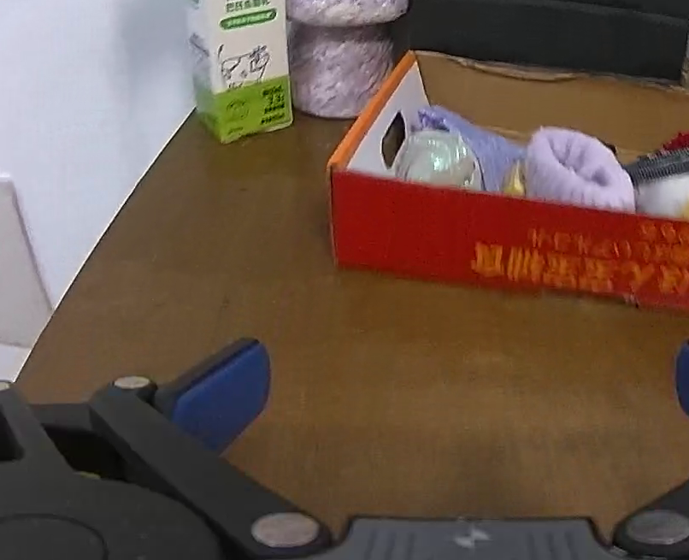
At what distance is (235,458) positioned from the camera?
11.50 inches

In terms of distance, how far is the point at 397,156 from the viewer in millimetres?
461

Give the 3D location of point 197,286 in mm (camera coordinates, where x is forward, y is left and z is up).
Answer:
(393, 93, -6)

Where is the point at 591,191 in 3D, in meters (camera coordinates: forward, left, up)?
(0.368, -0.151, 0.053)

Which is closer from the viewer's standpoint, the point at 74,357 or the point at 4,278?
the point at 74,357

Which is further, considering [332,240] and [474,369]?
[332,240]

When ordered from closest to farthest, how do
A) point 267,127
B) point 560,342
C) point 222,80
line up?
point 560,342
point 222,80
point 267,127

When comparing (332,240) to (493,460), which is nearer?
(493,460)

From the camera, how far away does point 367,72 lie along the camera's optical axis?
558mm

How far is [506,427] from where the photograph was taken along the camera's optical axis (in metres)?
0.298

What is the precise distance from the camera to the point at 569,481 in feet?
0.885

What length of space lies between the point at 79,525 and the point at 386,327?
302 millimetres

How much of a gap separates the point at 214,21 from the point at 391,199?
0.795 feet

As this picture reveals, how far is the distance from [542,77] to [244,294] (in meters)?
0.312

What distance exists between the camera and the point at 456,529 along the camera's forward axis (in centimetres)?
6.4

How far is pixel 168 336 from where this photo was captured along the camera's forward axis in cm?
35.8

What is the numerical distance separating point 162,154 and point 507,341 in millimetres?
340

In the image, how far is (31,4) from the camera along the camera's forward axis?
2.158 feet

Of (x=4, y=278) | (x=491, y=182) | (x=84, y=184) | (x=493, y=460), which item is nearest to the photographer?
(x=493, y=460)

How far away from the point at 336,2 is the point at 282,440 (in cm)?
36.6

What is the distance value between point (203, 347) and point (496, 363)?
0.160 m

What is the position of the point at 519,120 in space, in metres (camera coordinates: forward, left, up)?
(0.533, -0.152, 0.139)

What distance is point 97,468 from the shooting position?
9.6 centimetres
